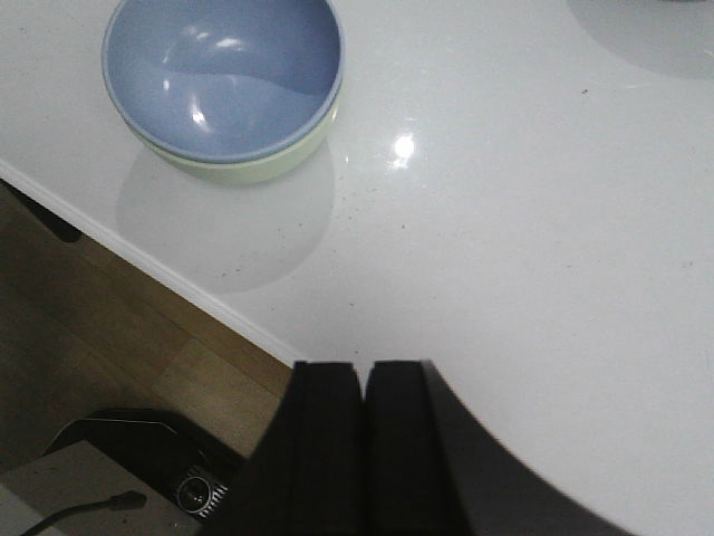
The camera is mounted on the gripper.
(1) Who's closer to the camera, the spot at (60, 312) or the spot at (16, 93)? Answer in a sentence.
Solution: The spot at (16, 93) is the nearer one.
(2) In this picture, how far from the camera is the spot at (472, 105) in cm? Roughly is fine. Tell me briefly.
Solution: About 39 cm.
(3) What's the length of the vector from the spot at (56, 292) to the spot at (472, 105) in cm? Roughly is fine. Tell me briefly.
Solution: Straight line: 103 cm.
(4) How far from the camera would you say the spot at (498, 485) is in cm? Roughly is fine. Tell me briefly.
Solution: 8 cm or so.
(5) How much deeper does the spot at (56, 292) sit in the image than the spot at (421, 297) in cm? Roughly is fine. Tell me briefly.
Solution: 80 cm more distance.
